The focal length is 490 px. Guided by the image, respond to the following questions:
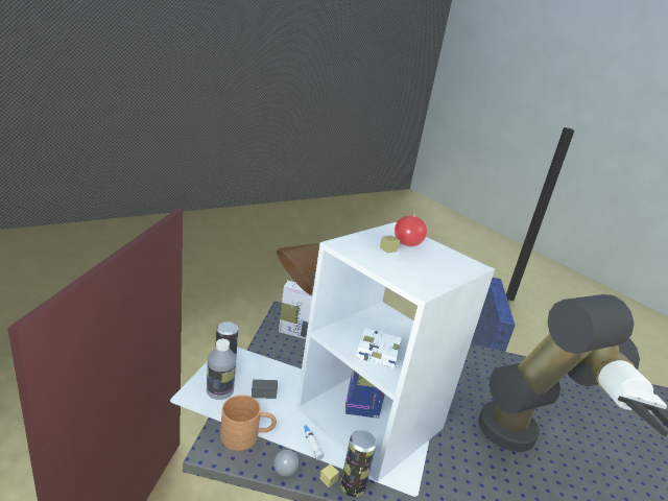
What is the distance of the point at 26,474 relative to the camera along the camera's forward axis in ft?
5.717

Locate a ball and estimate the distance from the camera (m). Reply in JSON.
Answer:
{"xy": [286, 462], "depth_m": 0.969}

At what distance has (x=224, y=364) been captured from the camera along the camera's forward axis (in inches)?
44.00

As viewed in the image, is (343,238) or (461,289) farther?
(343,238)

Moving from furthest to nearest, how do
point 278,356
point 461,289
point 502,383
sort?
point 278,356 > point 502,383 > point 461,289

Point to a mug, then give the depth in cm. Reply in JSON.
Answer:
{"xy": [242, 431], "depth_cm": 101.1}

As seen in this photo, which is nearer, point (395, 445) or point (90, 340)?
point (395, 445)

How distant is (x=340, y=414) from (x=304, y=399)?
94 millimetres

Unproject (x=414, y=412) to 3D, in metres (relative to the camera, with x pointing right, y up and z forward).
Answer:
(0.167, -0.335, 1.002)

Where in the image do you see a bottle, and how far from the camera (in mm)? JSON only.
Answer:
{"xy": [220, 371], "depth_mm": 1120}

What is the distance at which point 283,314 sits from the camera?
4.610ft

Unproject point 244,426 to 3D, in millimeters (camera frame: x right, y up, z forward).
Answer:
(-185, -365, 1006)

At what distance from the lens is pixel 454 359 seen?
3.408 ft

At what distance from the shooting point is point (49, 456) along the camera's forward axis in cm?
108.6

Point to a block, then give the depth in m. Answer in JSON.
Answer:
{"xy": [329, 475], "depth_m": 0.979}

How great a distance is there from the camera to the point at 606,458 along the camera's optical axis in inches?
45.99

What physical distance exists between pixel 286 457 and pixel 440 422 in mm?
389

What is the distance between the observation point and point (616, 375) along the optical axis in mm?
971

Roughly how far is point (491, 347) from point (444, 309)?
4.748 ft

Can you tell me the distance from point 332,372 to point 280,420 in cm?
17.0

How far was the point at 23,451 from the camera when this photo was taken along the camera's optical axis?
5.982 feet
